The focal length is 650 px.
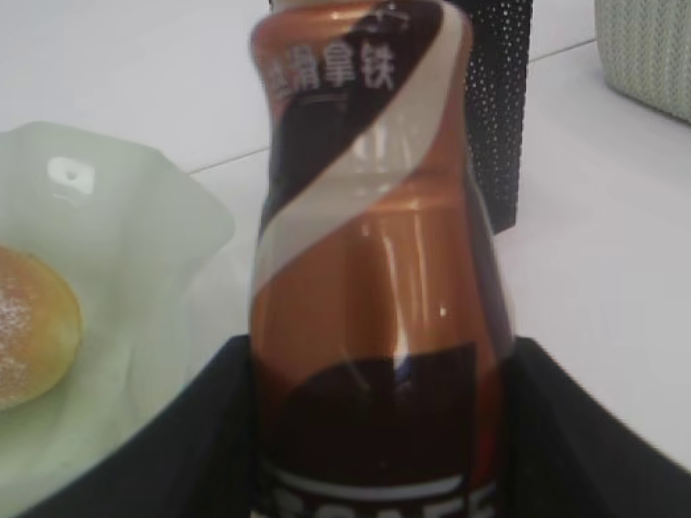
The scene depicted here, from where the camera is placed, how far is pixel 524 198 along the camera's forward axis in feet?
0.999

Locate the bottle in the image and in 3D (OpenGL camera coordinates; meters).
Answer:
(376,277), at (0.005, -0.003, -0.094)

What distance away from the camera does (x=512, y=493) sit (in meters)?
0.110

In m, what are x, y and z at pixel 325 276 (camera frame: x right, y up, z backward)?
(-0.003, -0.003, -0.097)

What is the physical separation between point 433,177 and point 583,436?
4.1 centimetres

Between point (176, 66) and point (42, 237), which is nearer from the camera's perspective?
point (42, 237)

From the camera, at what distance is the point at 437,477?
96 mm

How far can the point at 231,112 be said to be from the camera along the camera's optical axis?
40.2 centimetres

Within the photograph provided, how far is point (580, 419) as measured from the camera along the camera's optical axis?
0.291ft

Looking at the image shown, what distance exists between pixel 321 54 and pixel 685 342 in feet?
0.629

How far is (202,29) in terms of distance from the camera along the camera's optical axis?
0.522m

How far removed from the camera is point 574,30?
1.502 feet

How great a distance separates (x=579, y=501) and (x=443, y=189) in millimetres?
46

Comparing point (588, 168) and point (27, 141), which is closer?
point (27, 141)

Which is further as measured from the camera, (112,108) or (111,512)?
(112,108)

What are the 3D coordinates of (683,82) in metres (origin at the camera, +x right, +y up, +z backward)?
(0.173, 0.090, -0.323)

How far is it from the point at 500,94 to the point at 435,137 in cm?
15.5

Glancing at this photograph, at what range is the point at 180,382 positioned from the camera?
0.222 meters
